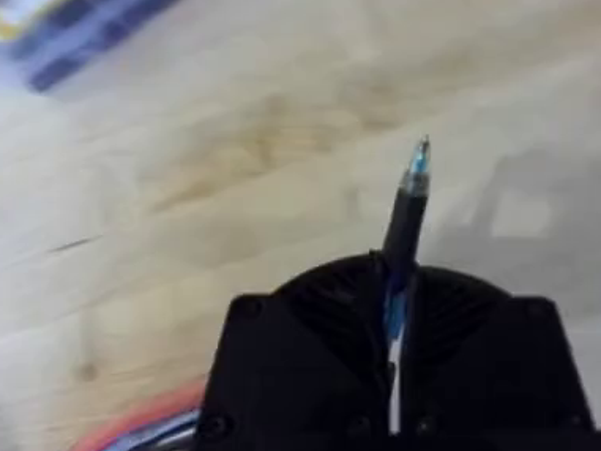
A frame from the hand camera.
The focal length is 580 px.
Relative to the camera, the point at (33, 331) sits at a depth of 42.3 cm.
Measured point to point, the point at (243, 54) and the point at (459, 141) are 15.2 cm apart.
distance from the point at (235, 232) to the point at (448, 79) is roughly 16.4 cm
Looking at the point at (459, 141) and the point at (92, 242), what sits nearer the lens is the point at (459, 141).
